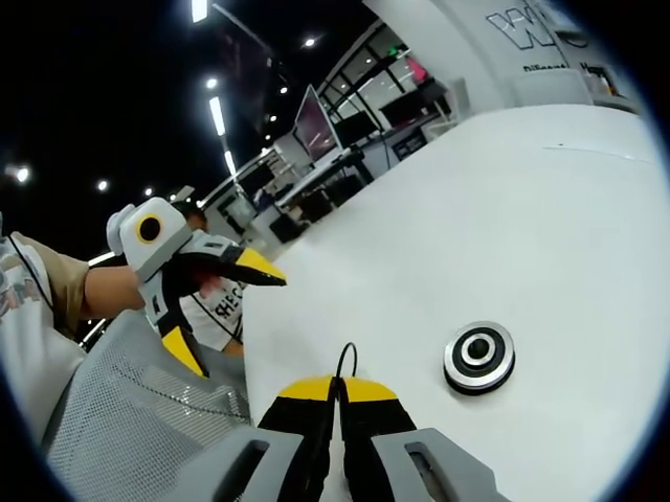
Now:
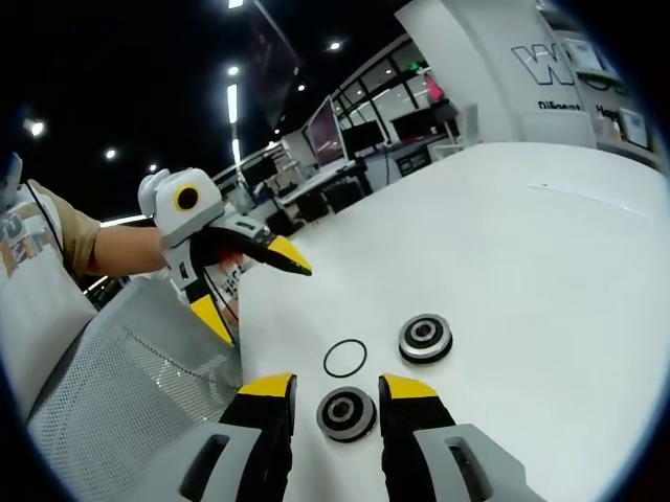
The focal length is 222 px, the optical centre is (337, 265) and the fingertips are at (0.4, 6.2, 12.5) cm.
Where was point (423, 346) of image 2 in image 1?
[478, 371]
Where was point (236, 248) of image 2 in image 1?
[211, 270]
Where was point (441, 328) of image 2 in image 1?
[502, 344]
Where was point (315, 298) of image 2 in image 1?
[317, 304]
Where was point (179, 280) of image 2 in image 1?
[152, 315]
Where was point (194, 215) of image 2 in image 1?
[160, 245]
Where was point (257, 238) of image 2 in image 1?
[224, 256]
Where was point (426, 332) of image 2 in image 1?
[483, 350]
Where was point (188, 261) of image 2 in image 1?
[160, 294]
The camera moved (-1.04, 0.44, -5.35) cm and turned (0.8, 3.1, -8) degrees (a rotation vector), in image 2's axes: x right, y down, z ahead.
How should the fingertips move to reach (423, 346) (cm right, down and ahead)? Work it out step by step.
Same point in image 1: (478, 371)
Lens distortion: too large to triangulate
Estimated depth ≈ 15.0 cm
Right of the camera ≈ 6.5 cm
Down from the camera ≈ 6.1 cm
Offset = (right, down, depth) − fingertips = (6.5, 6.1, 15.0) − (0.4, 6.2, 12.5) = (6.1, -0.1, 2.5) cm
Between the fingers? no
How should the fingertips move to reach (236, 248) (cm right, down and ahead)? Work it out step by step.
Same point in image 1: (211, 270)
Lens distortion: too large to triangulate
Estimated depth ≈ 22.0 cm
Right of the camera ≈ -10.8 cm
Down from the camera ≈ -1.9 cm
Offset = (right, down, depth) − fingertips = (-10.8, -1.9, 22.0) − (0.4, 6.2, 12.5) = (-11.2, -8.1, 9.5) cm
Between the fingers? no
